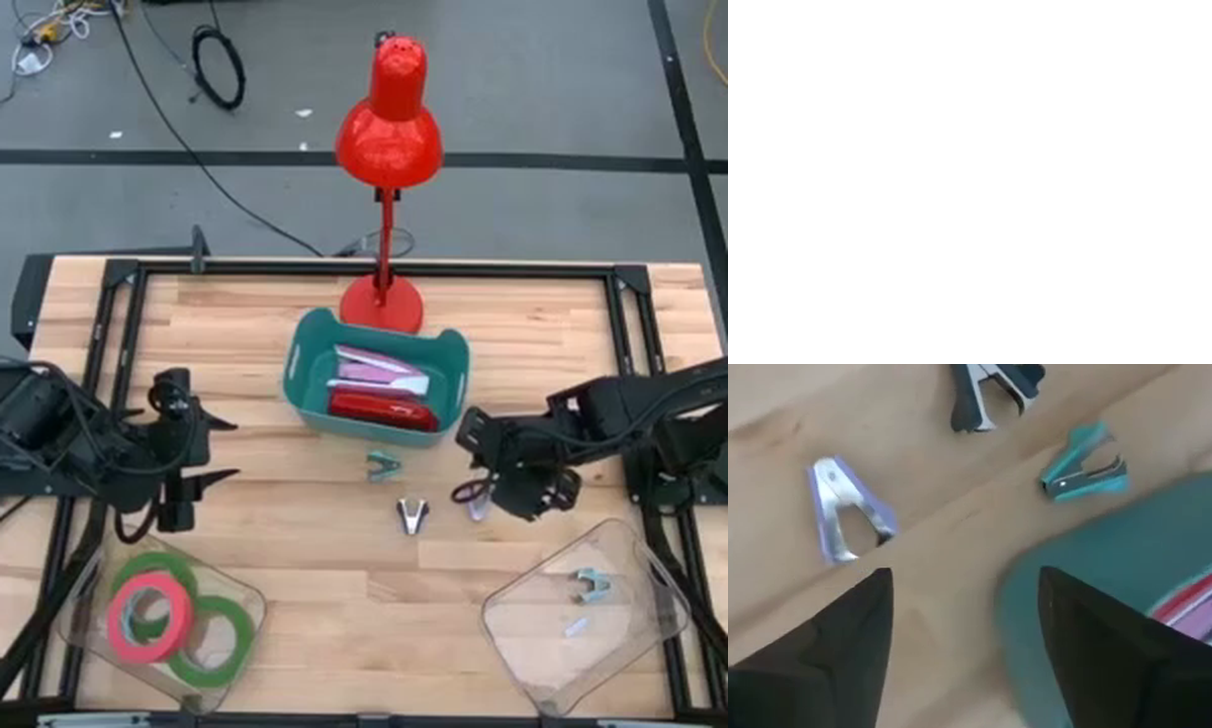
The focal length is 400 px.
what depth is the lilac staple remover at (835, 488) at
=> 8.3 inches.
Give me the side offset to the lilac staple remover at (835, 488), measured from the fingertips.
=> Left 2.4 inches.
